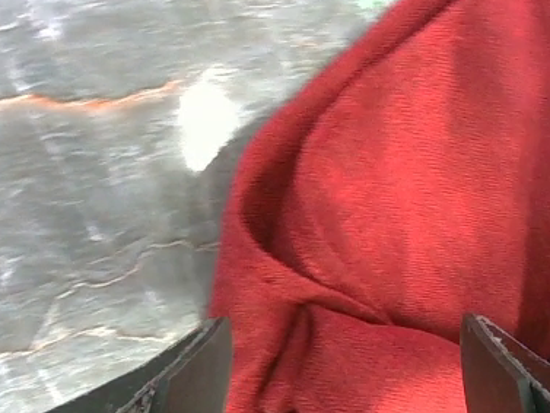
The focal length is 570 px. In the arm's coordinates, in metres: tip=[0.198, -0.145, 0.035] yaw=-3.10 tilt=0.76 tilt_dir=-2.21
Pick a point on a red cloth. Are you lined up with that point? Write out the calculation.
Red cloth: at (428, 186)
Going straight down, the gripper lands at: (302, 301)
Error right in the image: about 0.050 m
Error up in the image: about 0.028 m
Image right, in the arm's axes = (cos(yaw), sin(yaw)) = (cos(-3.10), sin(-3.10)) = (-0.999, -0.042)
Image up, in the arm's axes = (-sin(yaw), cos(yaw)) = (0.042, -0.999)
Move = error right * image right + error up * image up = 0.050 * (-0.999, -0.042) + 0.028 * (0.042, -0.999) = (-0.049, -0.030) m
New position = tip + move = (0.198, -0.145) + (-0.049, -0.030) = (0.149, -0.175) m
Length of the move = sqrt((-0.049)^2 + (-0.030)^2) = 0.057 m
Lined up (within 0.02 m)? 0.057 >= 0.02, so no
